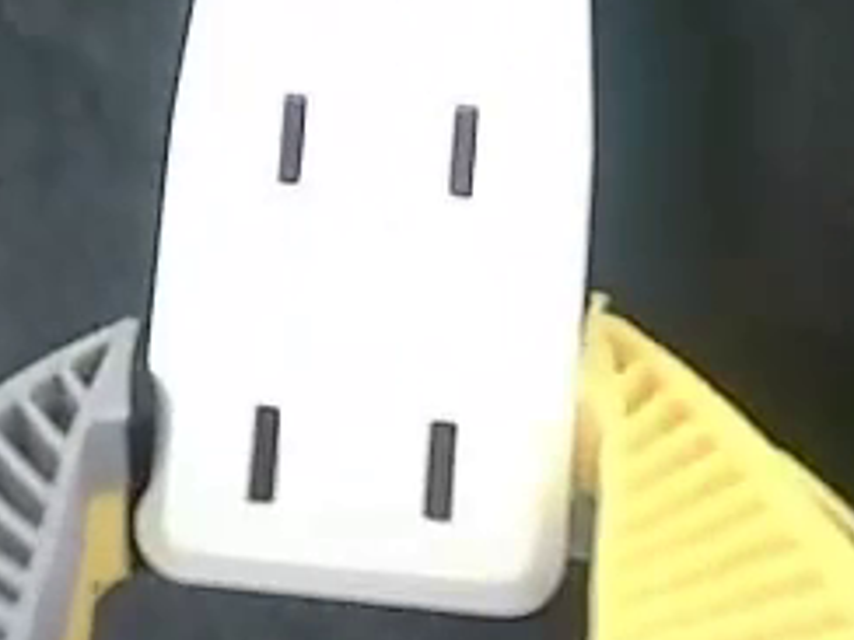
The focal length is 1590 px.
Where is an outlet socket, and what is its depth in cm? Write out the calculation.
Pixel: (369, 232)
Edge pixels: (163, 198), (588, 231)
Size in pixels = √((588 - 163)² + (231 - 198)²) = 426 px
Physical size ≈ 2.7 cm
Distance = focal length · physical size / size in pixels = 1590 · 2.7 / 426 = 10.1 cm
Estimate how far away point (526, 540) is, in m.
0.10
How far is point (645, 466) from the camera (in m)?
0.10
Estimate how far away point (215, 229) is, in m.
0.10
